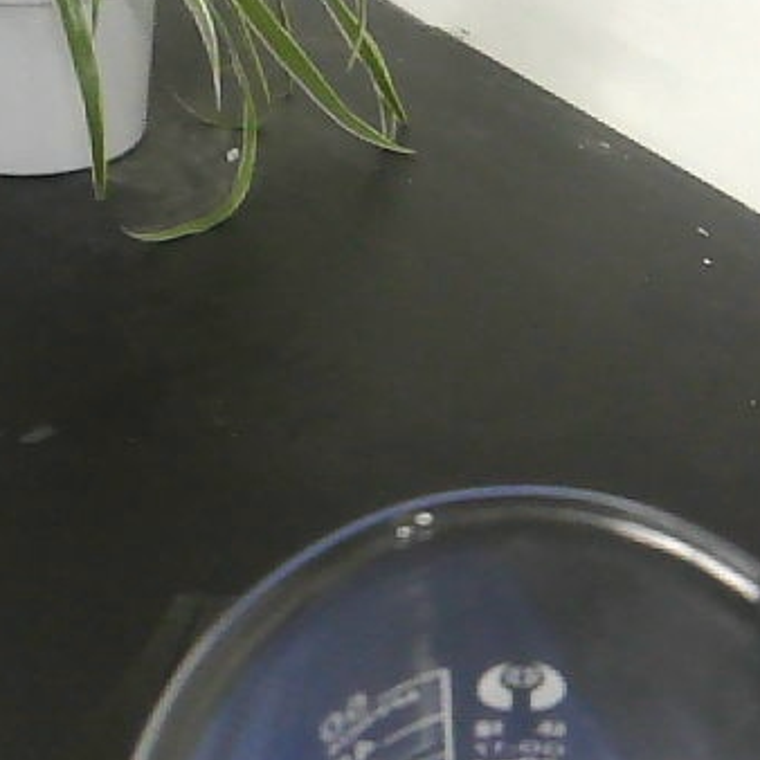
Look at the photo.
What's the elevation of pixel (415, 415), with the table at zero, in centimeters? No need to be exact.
Approx. 0 centimeters

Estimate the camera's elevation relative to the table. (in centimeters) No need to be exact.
Approx. 35 centimeters

